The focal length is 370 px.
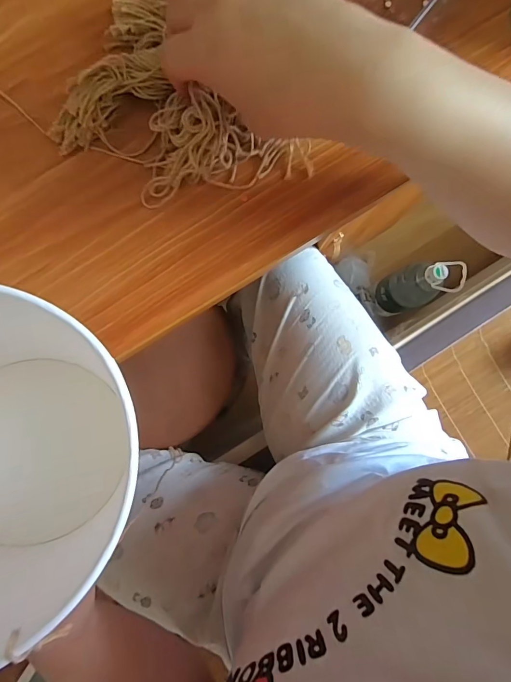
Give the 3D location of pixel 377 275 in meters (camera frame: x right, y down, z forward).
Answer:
(0.352, -0.190, 1.078)

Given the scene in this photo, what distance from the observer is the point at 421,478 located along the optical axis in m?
0.31

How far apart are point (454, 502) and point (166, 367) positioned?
1.373 feet

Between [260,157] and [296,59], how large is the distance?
10.7 centimetres

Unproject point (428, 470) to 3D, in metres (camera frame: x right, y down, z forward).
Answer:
(0.151, 0.113, 0.327)

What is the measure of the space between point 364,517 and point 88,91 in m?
0.41

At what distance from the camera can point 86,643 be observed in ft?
0.86

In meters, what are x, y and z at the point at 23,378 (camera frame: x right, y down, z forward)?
(-0.175, 0.029, 0.283)

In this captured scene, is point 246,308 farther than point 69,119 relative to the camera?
Yes

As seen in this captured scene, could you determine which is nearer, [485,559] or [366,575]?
[485,559]

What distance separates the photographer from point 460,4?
0.32 meters

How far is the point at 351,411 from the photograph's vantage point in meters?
0.49

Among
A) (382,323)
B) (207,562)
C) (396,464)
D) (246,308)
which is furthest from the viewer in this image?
(382,323)

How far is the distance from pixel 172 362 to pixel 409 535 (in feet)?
1.31

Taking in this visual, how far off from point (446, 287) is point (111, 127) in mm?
714

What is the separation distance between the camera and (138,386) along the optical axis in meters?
0.55

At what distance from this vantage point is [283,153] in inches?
12.19

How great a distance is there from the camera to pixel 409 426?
1.650 ft

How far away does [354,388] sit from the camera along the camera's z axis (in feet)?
1.64

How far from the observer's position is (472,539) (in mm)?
241

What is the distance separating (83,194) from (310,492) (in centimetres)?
36.5

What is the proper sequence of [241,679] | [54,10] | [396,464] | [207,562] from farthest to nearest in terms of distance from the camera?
1. [207,562]
2. [396,464]
3. [54,10]
4. [241,679]
